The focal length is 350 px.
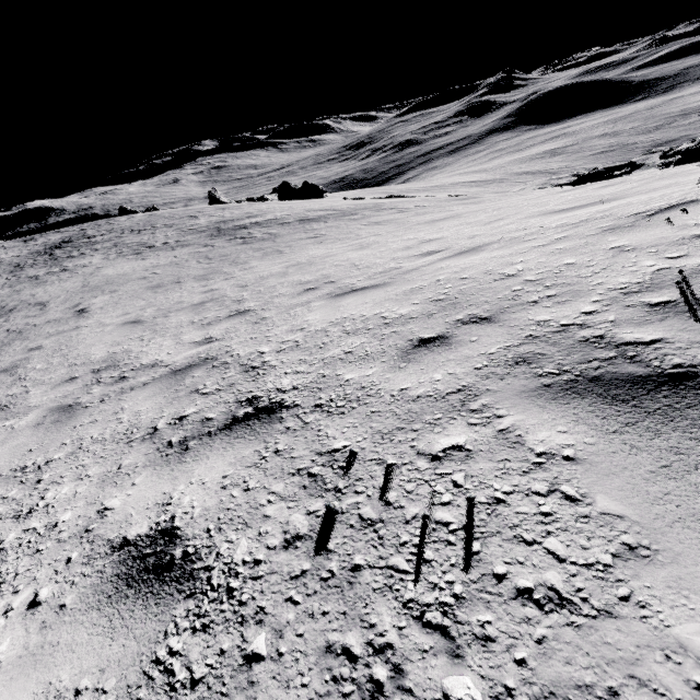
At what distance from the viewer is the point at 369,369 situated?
99.2 inches

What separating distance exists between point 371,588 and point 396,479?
17.7 inches

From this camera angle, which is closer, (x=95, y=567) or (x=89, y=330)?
(x=95, y=567)

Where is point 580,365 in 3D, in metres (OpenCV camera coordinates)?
(1.14, 0.08, 1.73)

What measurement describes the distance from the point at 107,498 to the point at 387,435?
189 cm

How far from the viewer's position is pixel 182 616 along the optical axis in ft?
4.29

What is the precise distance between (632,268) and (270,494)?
108 inches

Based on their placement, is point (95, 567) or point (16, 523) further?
point (16, 523)

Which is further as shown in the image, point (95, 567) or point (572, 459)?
point (95, 567)

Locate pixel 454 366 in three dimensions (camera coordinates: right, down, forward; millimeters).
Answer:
(636, 103, 2131)

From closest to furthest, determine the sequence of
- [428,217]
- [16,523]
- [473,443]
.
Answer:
[473,443], [16,523], [428,217]

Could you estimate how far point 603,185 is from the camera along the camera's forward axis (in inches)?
286

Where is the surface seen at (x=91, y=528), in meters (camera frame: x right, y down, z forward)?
(-1.50, 1.03, 2.02)

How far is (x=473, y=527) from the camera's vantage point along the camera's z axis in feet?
3.94

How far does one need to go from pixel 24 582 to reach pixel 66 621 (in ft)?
1.93

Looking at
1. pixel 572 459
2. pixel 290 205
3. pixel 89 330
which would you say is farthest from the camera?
pixel 290 205

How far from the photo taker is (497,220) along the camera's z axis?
7.18 m

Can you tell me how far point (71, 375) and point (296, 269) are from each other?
479 cm

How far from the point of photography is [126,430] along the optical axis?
127 inches

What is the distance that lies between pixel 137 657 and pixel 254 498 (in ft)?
2.21

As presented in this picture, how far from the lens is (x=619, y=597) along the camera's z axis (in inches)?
35.3

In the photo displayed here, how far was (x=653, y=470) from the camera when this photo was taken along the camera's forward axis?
1147mm

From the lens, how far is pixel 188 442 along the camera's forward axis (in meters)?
2.54
